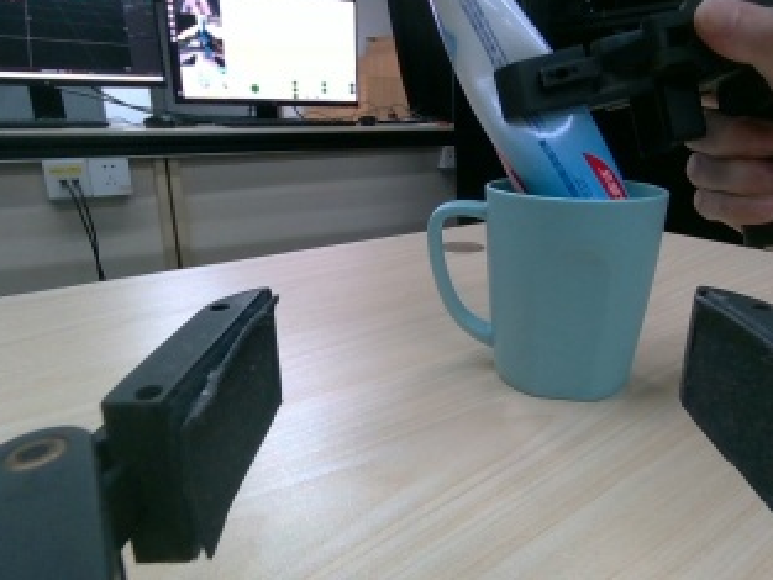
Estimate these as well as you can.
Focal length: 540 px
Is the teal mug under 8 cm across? No
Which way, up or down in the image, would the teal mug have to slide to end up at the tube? Up
